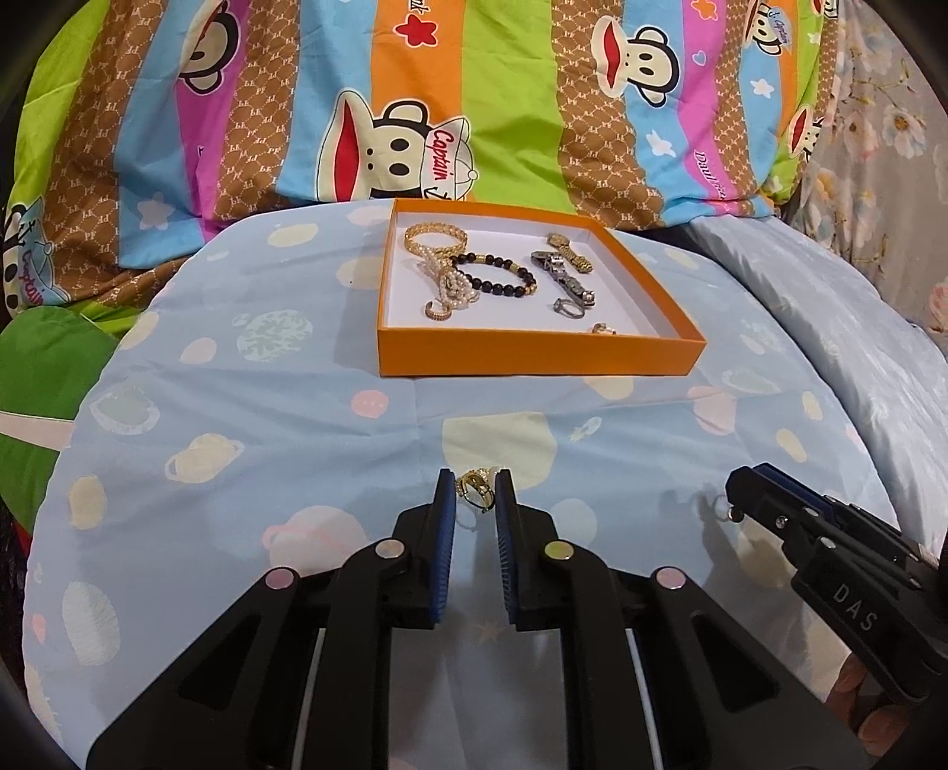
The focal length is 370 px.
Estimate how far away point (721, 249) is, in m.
0.410
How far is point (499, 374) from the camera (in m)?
0.201
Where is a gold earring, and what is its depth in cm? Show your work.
Position in the image: (474, 488)
Edges: (470, 471), (479, 509)
Size in pixels = sqrt((479 - 470)**2 + (509 - 471)**2) = 39 px
Physical size ~ 1.7 cm
Distance from the camera = focal length * physical size / size in pixels = 370 * 1.7 / 39 = 16.1 cm
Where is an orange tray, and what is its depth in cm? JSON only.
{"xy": [533, 355], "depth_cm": 19.5}
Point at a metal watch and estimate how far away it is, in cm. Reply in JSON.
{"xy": [559, 270], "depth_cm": 29.3}
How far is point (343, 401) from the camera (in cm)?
18.0
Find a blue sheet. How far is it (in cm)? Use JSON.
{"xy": [265, 444], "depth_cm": 15.6}
